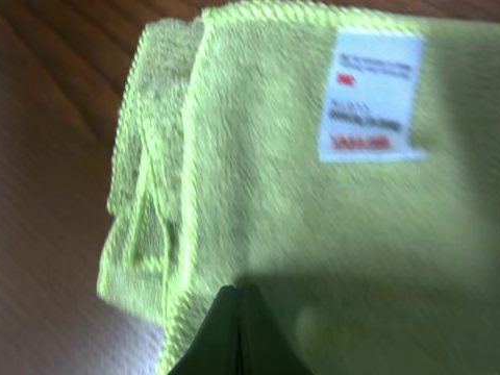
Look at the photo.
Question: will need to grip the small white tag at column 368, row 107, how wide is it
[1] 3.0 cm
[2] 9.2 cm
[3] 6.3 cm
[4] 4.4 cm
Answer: 1

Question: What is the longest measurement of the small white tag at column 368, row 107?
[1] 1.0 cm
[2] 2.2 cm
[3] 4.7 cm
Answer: 3

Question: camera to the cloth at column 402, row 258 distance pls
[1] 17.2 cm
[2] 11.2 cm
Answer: 2

